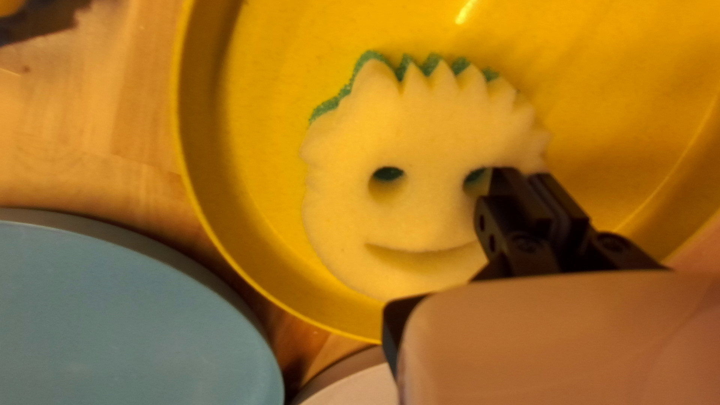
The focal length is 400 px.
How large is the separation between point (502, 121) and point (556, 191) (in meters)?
0.030

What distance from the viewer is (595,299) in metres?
0.074

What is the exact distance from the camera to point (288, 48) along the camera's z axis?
0.507 feet

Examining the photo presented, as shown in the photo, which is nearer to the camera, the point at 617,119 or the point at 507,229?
the point at 507,229

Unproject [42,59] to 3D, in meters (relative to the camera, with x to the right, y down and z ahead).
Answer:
(-0.120, -0.054, 0.152)

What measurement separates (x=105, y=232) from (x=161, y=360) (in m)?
0.111

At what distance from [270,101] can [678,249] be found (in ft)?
0.685

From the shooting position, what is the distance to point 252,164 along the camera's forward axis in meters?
0.179

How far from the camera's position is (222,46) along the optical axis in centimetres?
15.0

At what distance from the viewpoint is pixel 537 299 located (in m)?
0.074

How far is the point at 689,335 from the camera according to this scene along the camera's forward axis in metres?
0.066

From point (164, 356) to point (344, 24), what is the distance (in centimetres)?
21.9

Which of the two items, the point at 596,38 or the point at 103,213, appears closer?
the point at 596,38

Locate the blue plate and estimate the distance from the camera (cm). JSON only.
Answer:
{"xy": [112, 315], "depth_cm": 22.1}

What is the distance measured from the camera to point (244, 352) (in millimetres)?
247

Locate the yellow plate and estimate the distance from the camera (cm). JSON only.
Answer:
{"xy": [258, 150], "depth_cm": 17.6}

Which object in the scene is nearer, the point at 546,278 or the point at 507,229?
the point at 546,278

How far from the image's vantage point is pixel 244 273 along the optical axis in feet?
0.605

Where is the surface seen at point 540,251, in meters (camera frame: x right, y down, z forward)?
(0.050, 0.014, 0.108)
